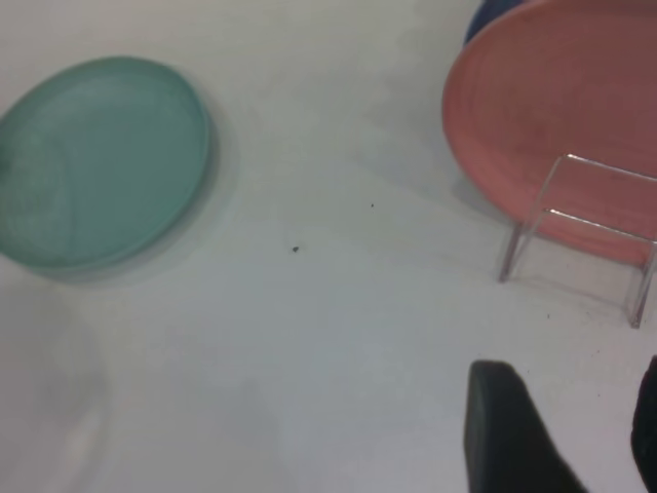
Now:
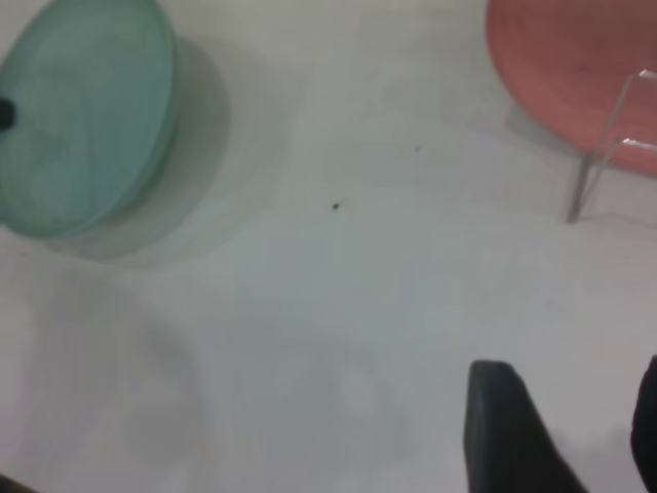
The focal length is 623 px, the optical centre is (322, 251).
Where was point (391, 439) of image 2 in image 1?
[330, 468]
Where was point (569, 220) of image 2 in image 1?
[500, 280]
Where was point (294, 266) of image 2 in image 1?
[250, 301]
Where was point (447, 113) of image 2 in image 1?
[400, 177]
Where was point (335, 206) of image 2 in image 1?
[294, 249]
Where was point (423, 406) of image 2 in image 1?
[361, 438]
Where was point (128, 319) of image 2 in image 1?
[83, 341]
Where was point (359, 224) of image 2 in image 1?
[315, 267]
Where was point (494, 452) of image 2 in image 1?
on the gripper
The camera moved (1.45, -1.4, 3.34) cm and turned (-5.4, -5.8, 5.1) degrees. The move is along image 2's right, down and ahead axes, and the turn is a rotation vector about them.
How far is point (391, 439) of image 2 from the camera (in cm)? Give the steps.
Same point in image 1: (330, 468)
Lens distortion: small
Corrected for the turn = (330, 468) rotated by (5.4, 5.8, -5.1) degrees = (409, 401)
Parallax in y = 401 - 439 = -38 px
Pixels from centre = 401 - 251 = 150 px
Depth = (focal length × move down - pixels from centre × move ahead) / parallax = (623 × (-1.4) - 150 × 3.34) / (-38) = (-872.2 - 501) / (-38) = -1373.2 / (-38) = 36.1 cm
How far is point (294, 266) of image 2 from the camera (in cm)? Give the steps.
Same point in image 1: (250, 301)
Lens distortion: small
Corrected for the turn = (250, 301) rotated by (5.4, 5.8, -5.1) degrees = (316, 245)
Parallax in x = 316 - 294 = 22 px
Pixels from centre = 316 - 322 = -6 px
Depth = (focal length × move right - pixels from centre × move ahead) / parallax = (623 × 1.45 - (-6) × 3.34) / 22 = (903.35 - (-20.04)) / 22 = 923.39 / 22 = 42.0 cm
